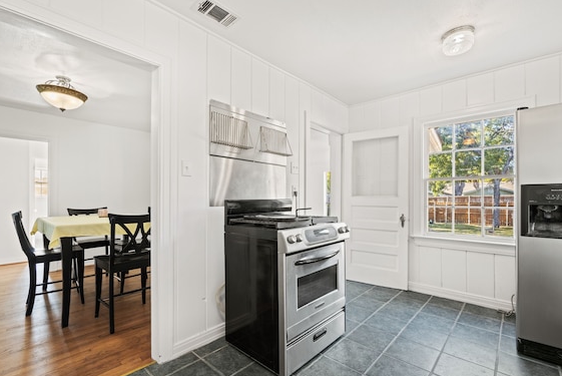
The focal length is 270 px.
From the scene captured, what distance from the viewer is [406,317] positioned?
8.67 feet

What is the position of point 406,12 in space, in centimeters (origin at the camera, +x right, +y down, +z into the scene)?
(95, -132, 209)

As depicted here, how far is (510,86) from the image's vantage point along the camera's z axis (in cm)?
291

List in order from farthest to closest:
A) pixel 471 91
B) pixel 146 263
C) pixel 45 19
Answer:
1. pixel 471 91
2. pixel 146 263
3. pixel 45 19

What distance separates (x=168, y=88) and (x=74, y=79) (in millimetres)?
2069

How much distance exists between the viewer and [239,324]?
2.06m

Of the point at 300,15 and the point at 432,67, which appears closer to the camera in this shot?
the point at 300,15

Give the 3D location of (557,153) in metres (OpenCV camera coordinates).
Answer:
(2.01, -0.24, 1.99)

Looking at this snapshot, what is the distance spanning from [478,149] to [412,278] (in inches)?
68.1

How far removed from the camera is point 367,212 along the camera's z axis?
3.73 m

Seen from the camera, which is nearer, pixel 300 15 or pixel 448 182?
pixel 300 15

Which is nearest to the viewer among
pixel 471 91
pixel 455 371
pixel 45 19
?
pixel 45 19

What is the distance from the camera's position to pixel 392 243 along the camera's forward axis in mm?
3505

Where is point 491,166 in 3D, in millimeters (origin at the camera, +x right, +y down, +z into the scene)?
(2363, -229, 3068)

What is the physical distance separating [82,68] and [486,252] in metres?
4.84

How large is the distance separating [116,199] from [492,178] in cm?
591

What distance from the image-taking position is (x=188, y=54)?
217 cm

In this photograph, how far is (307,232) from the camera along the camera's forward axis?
1.93 m

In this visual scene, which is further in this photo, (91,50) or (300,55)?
(300,55)

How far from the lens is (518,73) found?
9.41 feet

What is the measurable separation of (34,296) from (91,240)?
35.1 inches

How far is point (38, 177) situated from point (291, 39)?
577 cm

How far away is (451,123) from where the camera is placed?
3333 millimetres
